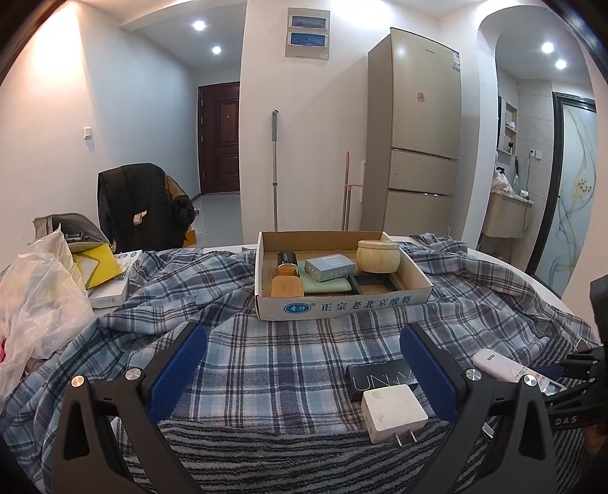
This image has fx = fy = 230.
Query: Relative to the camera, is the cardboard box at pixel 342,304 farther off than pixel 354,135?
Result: nope
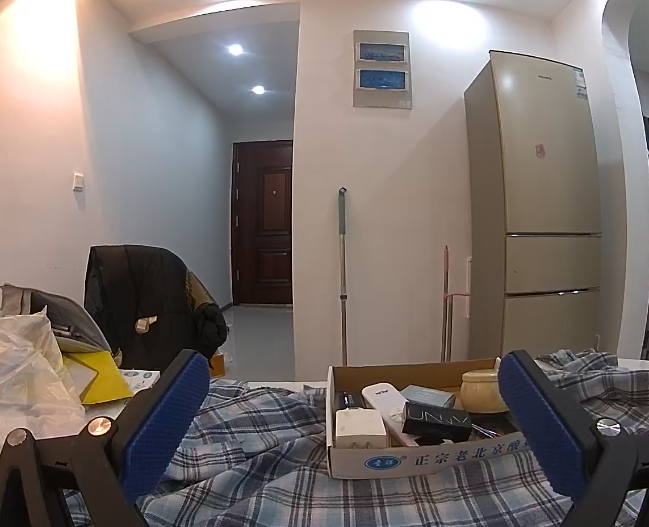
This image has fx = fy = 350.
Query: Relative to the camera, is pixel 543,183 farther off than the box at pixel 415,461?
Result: yep
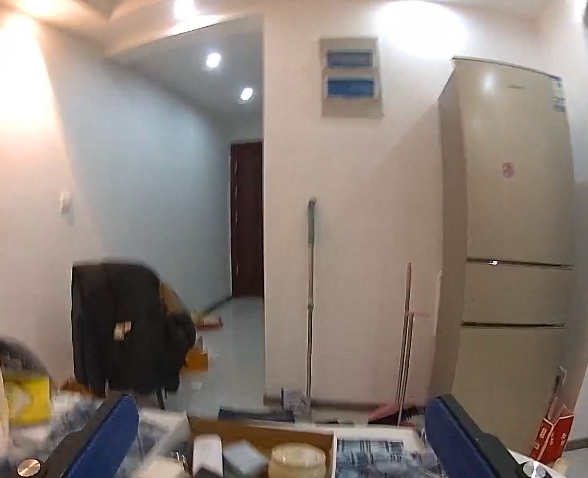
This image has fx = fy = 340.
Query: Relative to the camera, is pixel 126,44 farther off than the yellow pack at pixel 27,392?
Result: yep
